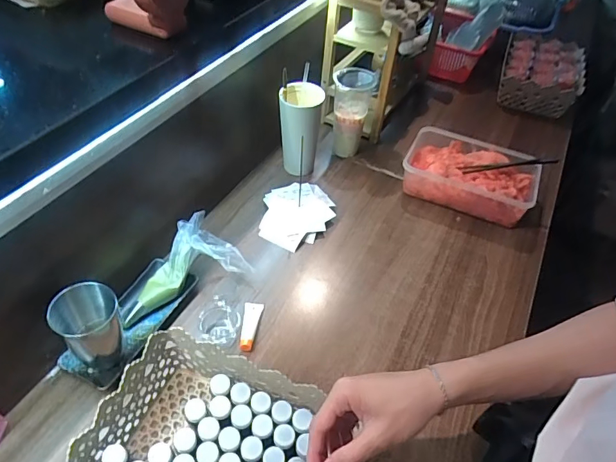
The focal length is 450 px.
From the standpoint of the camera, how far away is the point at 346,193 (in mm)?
928

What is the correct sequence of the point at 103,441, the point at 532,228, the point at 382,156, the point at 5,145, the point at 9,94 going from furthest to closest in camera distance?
1. the point at 382,156
2. the point at 532,228
3. the point at 103,441
4. the point at 9,94
5. the point at 5,145

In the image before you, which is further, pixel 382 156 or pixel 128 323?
pixel 382 156

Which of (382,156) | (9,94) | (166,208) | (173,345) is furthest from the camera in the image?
(382,156)

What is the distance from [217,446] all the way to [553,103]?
1182 mm

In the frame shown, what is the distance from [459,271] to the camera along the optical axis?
0.804 metres

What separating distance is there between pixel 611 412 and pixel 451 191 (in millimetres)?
602

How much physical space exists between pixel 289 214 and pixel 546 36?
3.776 ft

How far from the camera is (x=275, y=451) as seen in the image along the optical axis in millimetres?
526

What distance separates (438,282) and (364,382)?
40.3cm

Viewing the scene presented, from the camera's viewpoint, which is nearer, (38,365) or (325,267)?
(38,365)

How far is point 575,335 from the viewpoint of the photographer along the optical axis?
455mm

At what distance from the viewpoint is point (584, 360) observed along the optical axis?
43.2 centimetres

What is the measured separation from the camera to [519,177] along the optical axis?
0.928 m

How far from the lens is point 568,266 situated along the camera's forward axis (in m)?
2.066

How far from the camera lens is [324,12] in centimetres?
101.8

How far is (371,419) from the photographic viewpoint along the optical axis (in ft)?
1.342

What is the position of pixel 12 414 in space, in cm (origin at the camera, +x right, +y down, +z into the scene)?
(-38.8, 24.1, 58.7)

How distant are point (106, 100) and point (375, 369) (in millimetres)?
507

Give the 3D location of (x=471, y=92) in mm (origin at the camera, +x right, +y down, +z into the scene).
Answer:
(481, -409, 1319)

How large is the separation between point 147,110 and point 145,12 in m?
0.120

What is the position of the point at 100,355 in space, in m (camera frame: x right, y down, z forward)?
(-0.282, 0.169, 0.608)

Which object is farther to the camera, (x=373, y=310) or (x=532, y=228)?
(x=532, y=228)
